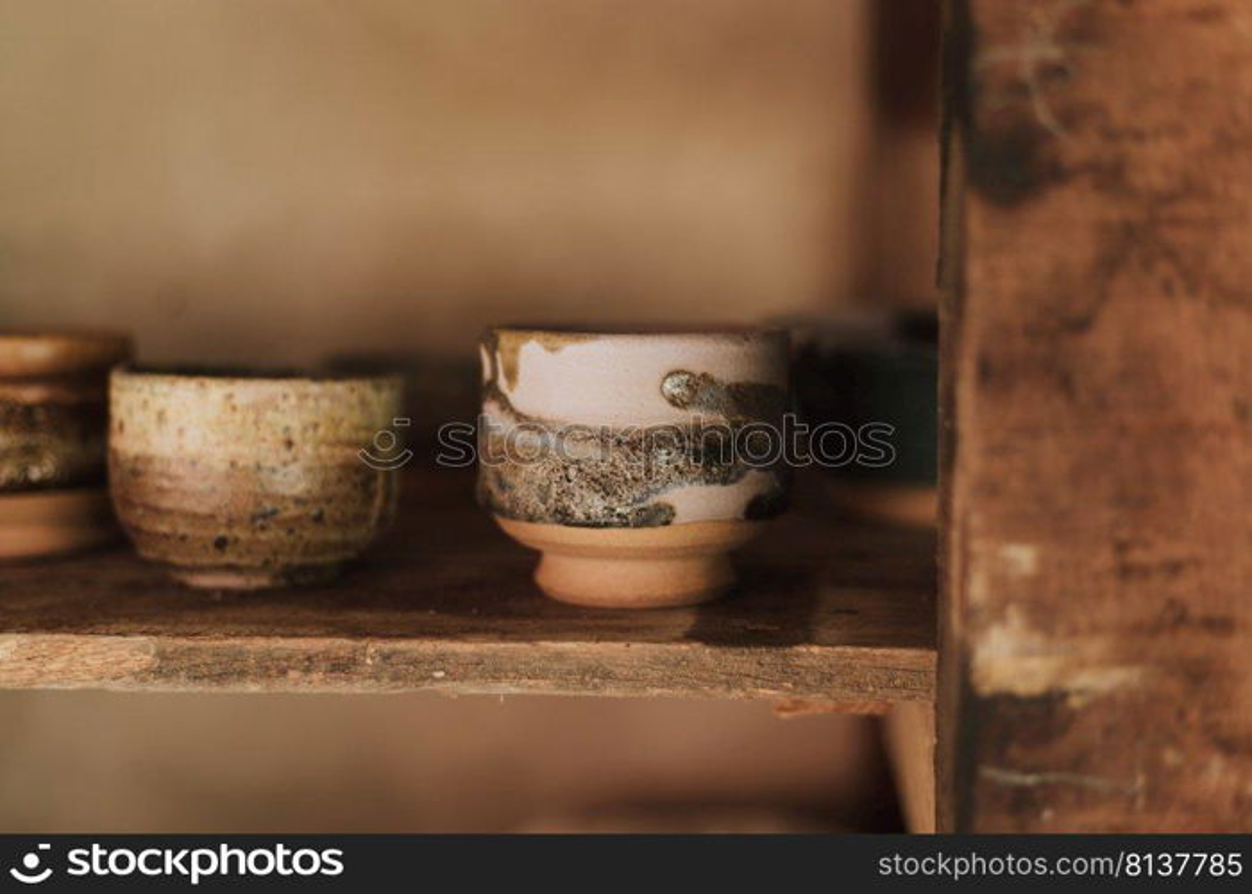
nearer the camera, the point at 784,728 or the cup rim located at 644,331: The cup rim located at 644,331
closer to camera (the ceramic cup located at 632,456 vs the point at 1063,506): The point at 1063,506
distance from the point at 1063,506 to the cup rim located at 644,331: 0.145 metres
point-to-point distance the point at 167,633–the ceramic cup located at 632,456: 0.126 metres
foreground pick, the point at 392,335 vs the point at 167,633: The point at 167,633
